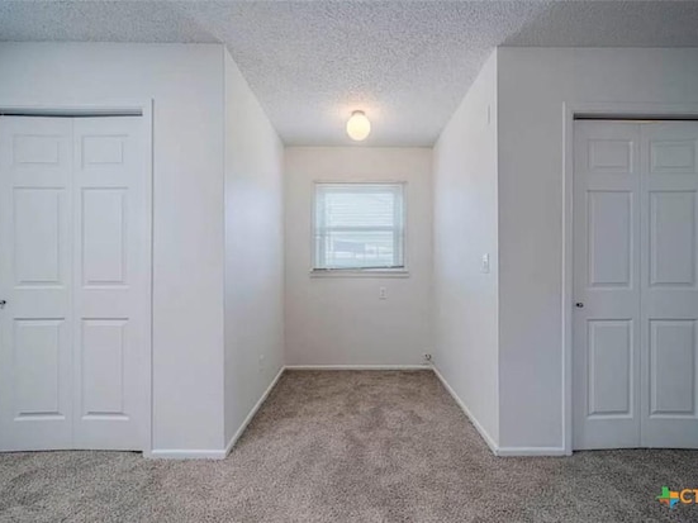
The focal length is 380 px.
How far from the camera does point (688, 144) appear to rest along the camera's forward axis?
239 cm

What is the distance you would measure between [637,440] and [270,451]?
2.32m

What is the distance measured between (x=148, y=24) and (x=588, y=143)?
2.73 meters

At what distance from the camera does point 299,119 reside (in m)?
3.55

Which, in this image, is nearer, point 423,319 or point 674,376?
point 674,376

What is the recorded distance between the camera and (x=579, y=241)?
2385mm

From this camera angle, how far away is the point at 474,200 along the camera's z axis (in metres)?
2.82

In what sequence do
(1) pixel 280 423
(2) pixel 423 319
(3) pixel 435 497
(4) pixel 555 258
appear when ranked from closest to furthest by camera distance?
1. (3) pixel 435 497
2. (4) pixel 555 258
3. (1) pixel 280 423
4. (2) pixel 423 319

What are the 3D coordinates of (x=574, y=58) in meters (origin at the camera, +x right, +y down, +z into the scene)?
(1.41, -1.26, 2.35)

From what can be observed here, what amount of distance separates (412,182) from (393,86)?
1.61 metres

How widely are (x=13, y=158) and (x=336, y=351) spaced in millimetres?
3189

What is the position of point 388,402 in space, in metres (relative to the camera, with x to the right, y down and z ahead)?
(0.34, 1.20, 3.26)

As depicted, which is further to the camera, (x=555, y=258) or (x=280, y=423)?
(x=280, y=423)

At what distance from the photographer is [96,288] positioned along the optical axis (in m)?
2.44

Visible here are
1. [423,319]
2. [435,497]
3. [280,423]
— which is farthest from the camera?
[423,319]

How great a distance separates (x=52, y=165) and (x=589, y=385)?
365 cm

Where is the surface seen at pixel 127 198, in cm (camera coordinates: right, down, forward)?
(-139, -40, 244)

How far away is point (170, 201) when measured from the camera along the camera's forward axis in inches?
93.2

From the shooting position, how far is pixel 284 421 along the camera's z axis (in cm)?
291

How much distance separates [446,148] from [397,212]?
966 mm

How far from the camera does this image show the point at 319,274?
4358 millimetres

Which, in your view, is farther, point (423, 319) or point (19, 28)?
point (423, 319)

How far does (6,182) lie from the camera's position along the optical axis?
96.2 inches
